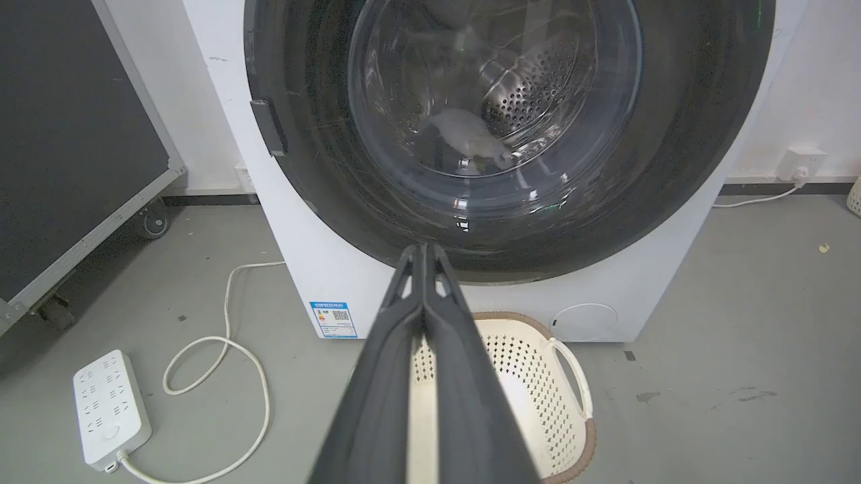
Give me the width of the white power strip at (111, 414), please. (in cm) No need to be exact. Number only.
12
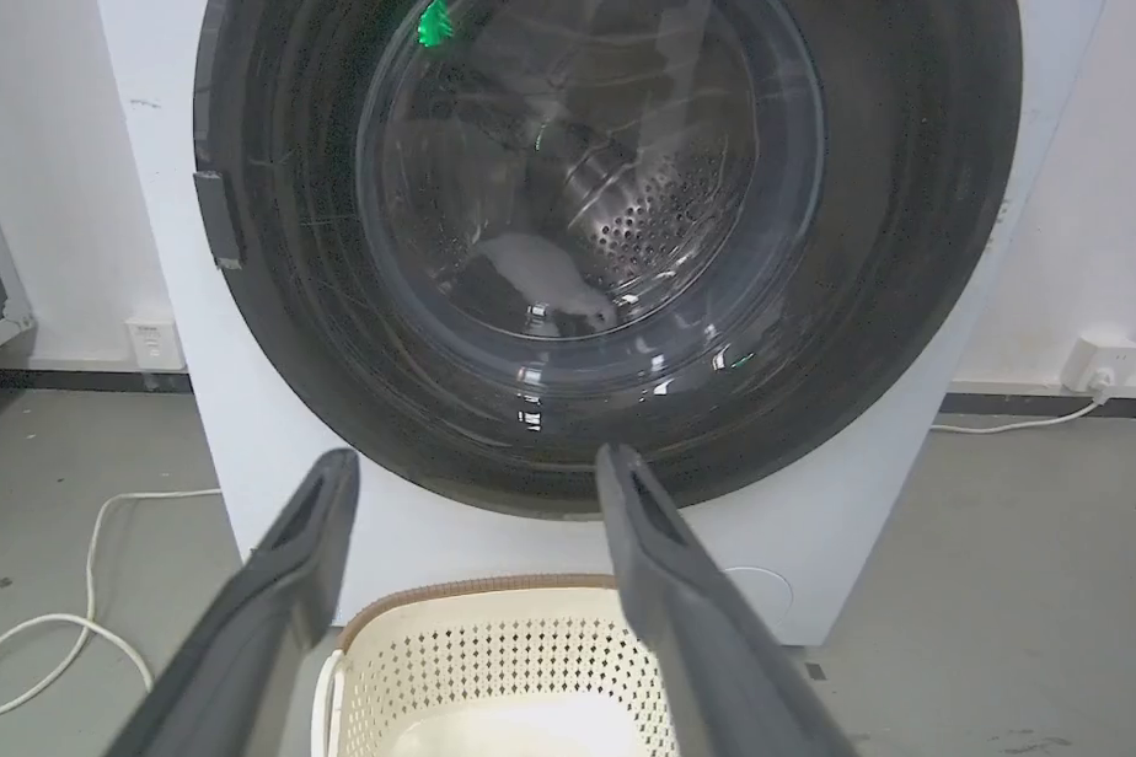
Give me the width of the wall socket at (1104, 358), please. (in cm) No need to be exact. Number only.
11
